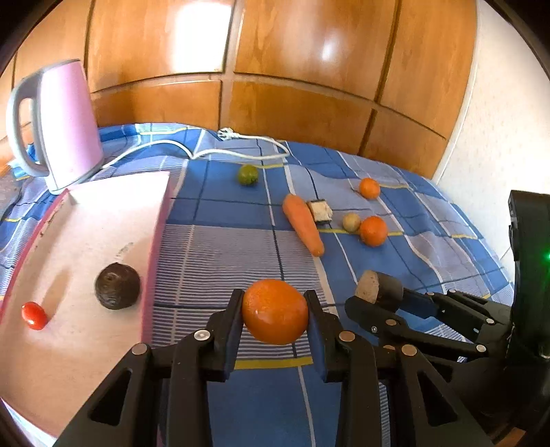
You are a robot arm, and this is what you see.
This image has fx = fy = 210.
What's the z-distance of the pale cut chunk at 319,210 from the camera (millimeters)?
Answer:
254mm
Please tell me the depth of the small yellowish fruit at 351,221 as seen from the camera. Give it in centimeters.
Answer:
26.1cm
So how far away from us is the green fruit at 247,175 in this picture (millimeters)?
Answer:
296mm
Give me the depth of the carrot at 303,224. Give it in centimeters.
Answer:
23.5cm
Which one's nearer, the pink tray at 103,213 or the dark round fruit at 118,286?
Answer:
the dark round fruit
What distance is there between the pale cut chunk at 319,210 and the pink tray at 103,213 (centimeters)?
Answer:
28.2cm
